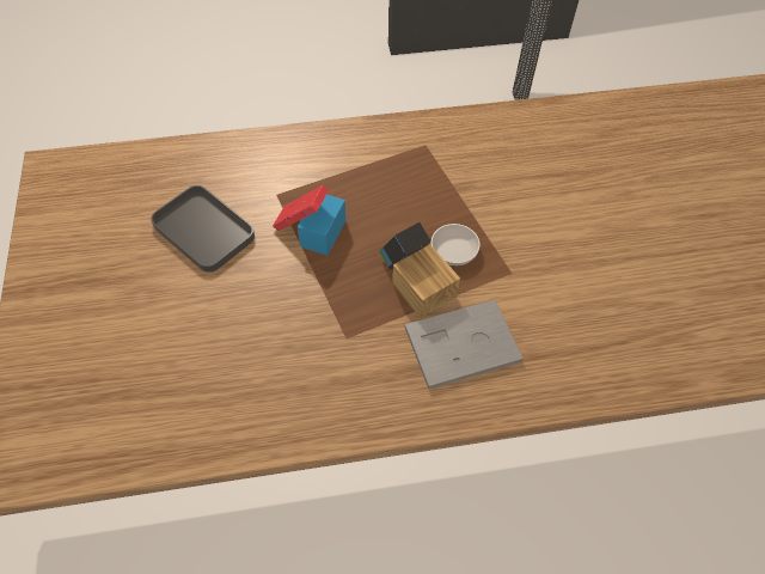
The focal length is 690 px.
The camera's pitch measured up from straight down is 33°.
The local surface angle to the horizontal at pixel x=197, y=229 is 0°.
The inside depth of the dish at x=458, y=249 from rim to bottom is 19 millimeters.
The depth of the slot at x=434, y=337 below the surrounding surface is 5 millimeters.
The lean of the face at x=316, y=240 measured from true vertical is 0°.
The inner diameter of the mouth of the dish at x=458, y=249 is 81 millimeters.
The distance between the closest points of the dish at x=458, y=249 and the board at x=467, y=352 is 81 millimeters.
